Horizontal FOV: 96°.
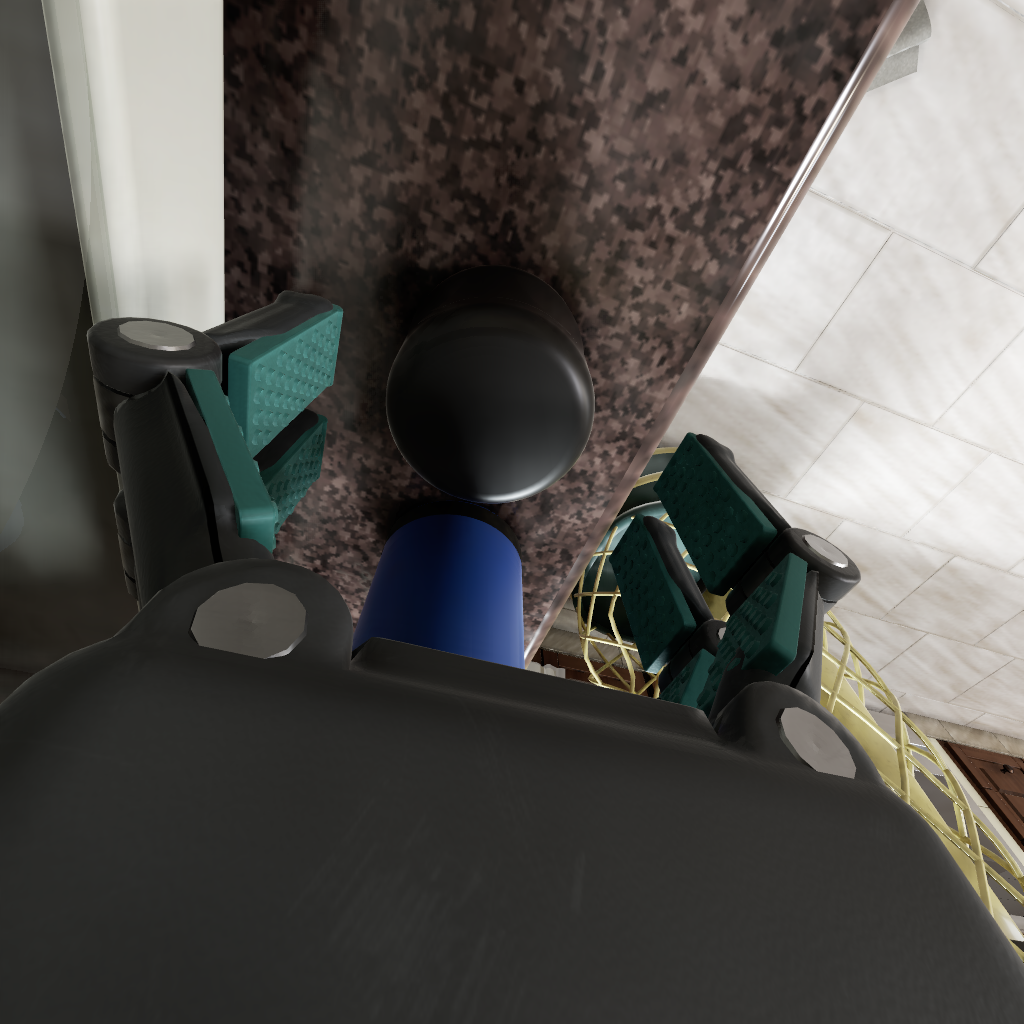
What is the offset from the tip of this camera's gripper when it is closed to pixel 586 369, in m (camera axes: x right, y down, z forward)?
(0.027, -0.031, 0.014)

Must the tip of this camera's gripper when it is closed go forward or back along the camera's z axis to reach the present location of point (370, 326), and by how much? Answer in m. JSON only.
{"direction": "forward", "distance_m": 0.064}

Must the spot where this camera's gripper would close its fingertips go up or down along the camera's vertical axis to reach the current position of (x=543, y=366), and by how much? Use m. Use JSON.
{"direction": "up", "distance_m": 0.030}

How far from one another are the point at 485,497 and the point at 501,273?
8.3 cm

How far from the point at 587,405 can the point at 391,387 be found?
2.42 inches

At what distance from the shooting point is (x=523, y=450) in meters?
0.152

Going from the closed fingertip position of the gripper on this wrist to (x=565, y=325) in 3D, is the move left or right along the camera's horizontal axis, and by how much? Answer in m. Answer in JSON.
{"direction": "right", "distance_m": 0.021}

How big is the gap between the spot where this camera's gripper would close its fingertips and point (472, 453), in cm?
2.7

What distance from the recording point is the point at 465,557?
20.4cm

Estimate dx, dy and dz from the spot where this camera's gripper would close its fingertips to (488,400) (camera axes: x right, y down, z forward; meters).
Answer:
(-0.003, -0.022, 0.014)

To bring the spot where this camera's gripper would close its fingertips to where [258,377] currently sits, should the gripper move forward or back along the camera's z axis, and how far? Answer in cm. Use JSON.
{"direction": "back", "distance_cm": 5.2}

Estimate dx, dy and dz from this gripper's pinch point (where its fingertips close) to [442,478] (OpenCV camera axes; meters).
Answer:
(-0.020, 0.001, 0.030)

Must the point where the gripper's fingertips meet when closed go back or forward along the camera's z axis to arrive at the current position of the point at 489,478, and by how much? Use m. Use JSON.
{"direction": "forward", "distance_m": 0.030}

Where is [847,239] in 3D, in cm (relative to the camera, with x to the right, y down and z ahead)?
(69.0, -56.1, 94.5)

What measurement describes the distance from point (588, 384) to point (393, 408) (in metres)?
0.062

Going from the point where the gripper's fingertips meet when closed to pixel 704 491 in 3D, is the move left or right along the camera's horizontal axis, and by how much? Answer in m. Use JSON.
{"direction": "right", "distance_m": 0.052}

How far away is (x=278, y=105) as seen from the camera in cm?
15.2

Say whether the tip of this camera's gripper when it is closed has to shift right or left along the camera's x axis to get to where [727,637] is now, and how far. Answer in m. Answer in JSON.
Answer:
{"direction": "right", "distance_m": 0.045}

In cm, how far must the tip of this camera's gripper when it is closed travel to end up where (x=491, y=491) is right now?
3.4

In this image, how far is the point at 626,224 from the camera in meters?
0.172
